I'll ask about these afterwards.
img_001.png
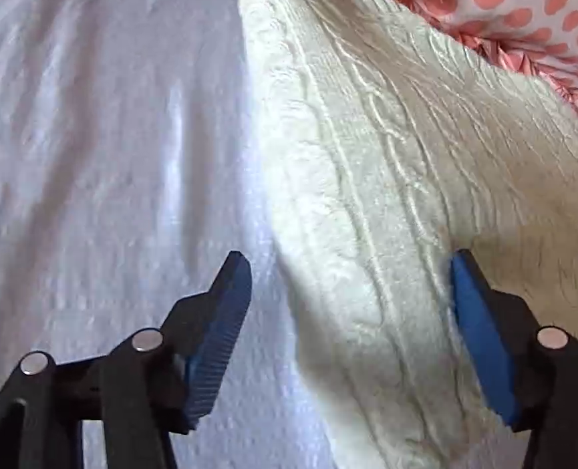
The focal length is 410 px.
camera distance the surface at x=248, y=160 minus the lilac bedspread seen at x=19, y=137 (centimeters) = 4.2
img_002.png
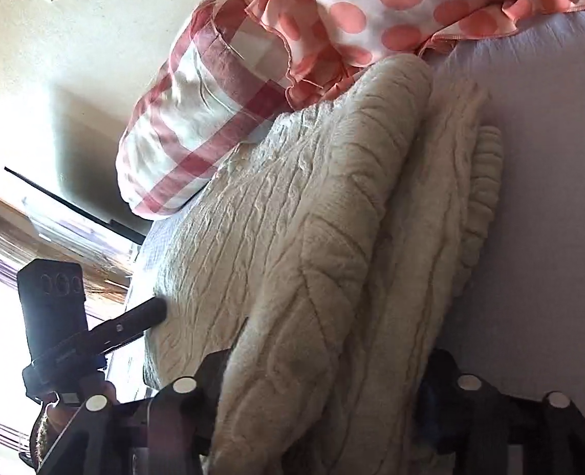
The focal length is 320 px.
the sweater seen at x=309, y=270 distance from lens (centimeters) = 8.1
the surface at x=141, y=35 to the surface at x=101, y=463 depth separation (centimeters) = 32.1
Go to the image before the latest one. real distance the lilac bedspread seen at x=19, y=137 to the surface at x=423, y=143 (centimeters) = 14.4
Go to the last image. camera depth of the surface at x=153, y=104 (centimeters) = 32.5
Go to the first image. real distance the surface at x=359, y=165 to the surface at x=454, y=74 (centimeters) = 12.7
